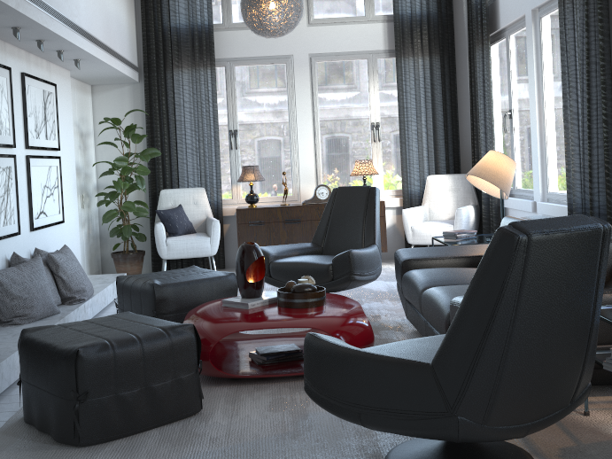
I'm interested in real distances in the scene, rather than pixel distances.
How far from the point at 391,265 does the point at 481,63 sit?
2.02 metres

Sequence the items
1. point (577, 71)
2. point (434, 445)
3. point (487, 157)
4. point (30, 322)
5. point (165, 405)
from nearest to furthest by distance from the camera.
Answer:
point (434, 445) < point (165, 405) < point (30, 322) < point (577, 71) < point (487, 157)

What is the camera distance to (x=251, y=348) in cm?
428

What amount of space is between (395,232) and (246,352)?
3.93 metres

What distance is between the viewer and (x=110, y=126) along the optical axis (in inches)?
304

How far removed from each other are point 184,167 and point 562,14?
13.0ft

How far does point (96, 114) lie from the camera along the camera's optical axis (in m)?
7.70

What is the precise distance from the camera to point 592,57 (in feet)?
15.4

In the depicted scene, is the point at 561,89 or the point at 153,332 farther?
the point at 561,89

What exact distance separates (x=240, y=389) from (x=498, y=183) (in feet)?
8.07

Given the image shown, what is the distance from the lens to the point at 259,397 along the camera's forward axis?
11.2 ft

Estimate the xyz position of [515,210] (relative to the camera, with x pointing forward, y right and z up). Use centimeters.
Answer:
(675, 179, 17)

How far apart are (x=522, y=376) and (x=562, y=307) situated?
0.21 meters

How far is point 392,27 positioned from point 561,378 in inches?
235

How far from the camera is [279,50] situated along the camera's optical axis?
7710 mm

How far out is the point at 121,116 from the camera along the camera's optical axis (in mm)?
7706

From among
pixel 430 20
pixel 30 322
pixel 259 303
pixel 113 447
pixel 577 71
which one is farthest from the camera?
pixel 430 20

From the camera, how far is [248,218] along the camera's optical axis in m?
7.34

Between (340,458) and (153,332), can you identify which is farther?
(153,332)

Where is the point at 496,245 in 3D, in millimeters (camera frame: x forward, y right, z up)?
(2064, 495, -41)

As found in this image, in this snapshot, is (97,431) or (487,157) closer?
(97,431)

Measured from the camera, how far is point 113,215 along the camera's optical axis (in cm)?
700

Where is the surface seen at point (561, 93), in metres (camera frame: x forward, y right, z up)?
(5.67, 1.84, 0.98)
